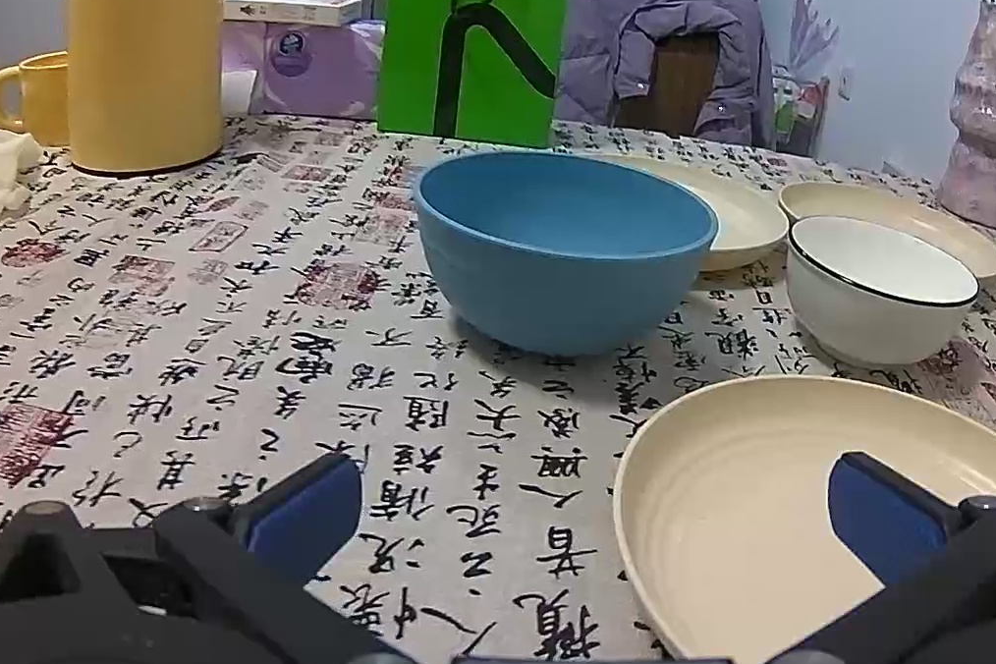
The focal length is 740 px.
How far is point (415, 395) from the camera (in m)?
0.317
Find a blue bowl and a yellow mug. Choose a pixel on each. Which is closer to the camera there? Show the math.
Blue bowl: pixel (564, 256), depth ~ 29.6 cm
Yellow mug: pixel (40, 75), depth ~ 51.6 cm
Depths: 29.6 < 51.6
Answer: blue bowl
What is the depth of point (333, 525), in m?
0.120
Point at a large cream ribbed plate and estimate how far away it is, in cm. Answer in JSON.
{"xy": [739, 567], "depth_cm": 24.8}
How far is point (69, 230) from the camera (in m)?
0.400
